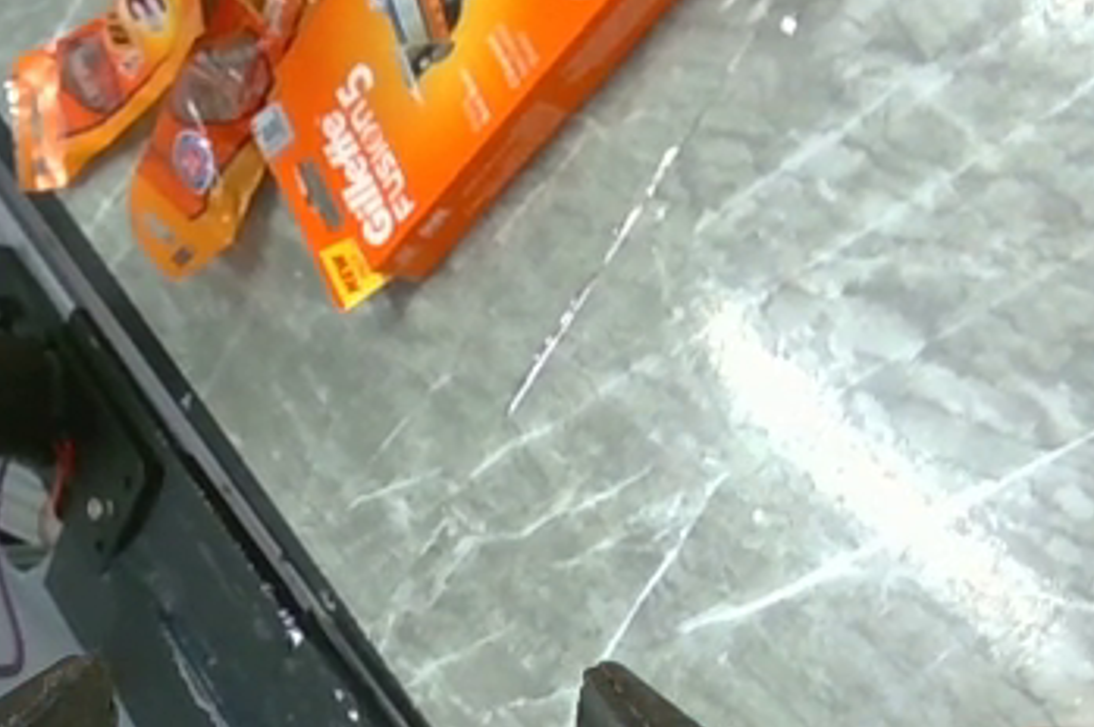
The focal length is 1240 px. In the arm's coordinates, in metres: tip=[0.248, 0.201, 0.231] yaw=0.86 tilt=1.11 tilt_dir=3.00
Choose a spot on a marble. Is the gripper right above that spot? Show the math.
Marble: at (882, 390)
Spot straight below the gripper: (1034, 600)
Gap right in the picture ≈ -0.038 m
Gap up in the picture ≈ 0.053 m
Picture right, in the arm's axes = (cos(yaw), sin(yaw)) = (cos(0.86), sin(0.86)) = (0.652, 0.758)
Picture up, in the arm's axes = (-sin(yaw), cos(yaw)) = (-0.758, 0.652)
Move = gap right × picture right + gap up × picture up = -0.038 × (0.652, 0.758) + 0.053 × (-0.758, 0.652) = (-0.065, 0.006) m
Target = tip + move = (0.248, 0.201) + (-0.065, 0.006) = (0.183, 0.207) m
Length of the move = √((-0.065)² + 0.006²) = 0.065 m
Lined up (within 0.02 m)? 0.065 ≥ 0.02, so no
